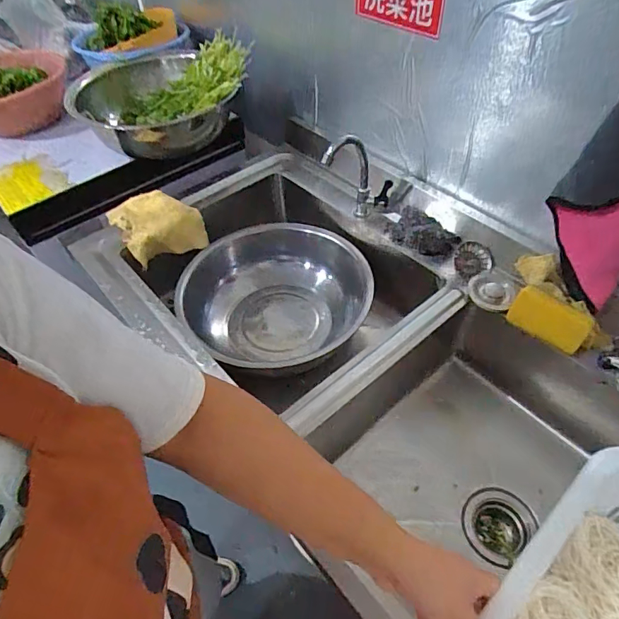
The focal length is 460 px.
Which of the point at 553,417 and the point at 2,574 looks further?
the point at 553,417

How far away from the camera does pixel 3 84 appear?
1.123 m

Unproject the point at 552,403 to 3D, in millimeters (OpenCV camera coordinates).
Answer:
(422, 162, 789)

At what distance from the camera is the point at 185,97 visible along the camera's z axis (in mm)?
1070

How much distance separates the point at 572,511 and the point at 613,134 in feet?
1.514

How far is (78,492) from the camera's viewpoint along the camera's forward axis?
0.764 feet

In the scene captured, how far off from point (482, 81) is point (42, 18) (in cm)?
131.5

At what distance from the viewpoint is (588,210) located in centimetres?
63.6

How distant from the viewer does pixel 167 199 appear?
964 mm

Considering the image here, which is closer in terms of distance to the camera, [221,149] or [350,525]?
[350,525]

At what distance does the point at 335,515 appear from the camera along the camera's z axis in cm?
36.0

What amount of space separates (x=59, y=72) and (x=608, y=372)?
1.397 metres

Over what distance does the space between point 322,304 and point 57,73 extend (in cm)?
92.3

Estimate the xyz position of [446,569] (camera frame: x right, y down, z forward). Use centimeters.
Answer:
(10.7, 20.2, 35.5)

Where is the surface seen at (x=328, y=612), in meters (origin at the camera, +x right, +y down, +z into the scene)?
(0.047, 0.767, 1.152)

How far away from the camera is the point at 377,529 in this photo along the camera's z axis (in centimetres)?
36.2

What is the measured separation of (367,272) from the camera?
0.974m

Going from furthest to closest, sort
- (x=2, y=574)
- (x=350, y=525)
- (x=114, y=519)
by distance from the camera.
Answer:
(x=350, y=525) > (x=114, y=519) > (x=2, y=574)

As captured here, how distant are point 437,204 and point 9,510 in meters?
0.853

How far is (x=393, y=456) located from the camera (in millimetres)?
788

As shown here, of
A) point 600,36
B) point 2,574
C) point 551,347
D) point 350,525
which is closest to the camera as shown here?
point 2,574

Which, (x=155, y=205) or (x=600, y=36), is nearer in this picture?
(x=600, y=36)

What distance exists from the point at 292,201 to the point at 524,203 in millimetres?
485
